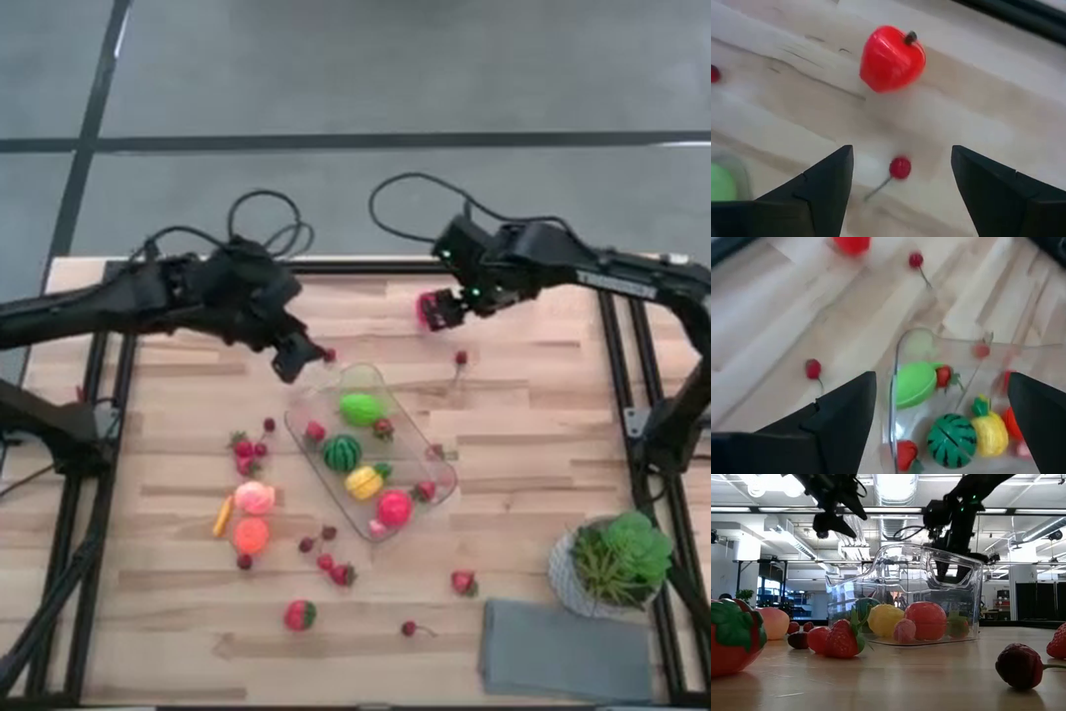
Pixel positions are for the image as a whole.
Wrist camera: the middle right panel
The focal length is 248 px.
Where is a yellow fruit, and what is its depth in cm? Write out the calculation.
Pixel: (989, 433)
Edge pixels: (987, 415), (995, 455)
Apparent size = sqrt((995 - 987)^2 + (455 - 415)^2) = 41 px
Physical size ≈ 5.0 cm
Depth = focal length * physical size / apparent size = 248 * 5.0 / 41 = 30.2 cm
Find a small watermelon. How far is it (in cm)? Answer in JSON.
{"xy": [953, 439], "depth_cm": 27.6}
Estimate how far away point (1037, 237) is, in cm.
53.5
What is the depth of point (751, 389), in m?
0.274
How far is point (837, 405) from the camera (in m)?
0.072
